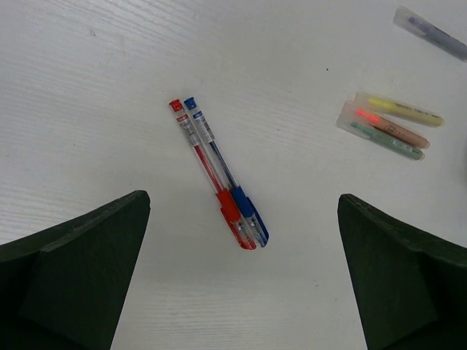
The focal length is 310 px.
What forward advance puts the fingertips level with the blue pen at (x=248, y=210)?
roughly 60 millimeters
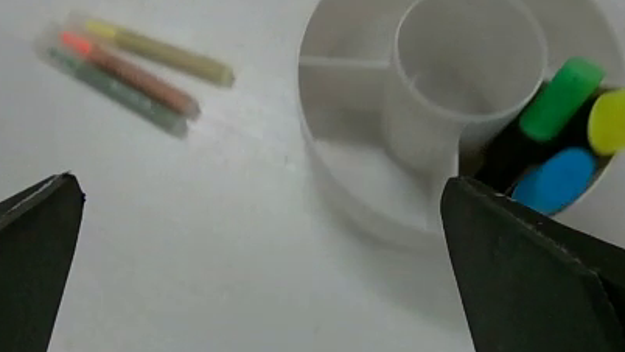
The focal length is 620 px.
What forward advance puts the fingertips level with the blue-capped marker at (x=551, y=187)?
roughly 49 millimeters
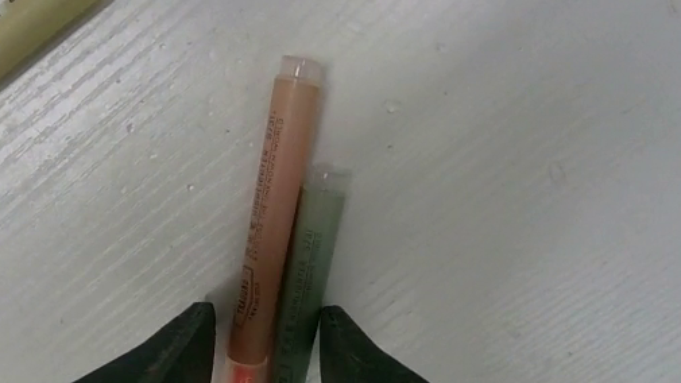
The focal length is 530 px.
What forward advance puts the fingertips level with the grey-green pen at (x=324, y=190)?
roughly 19 millimeters
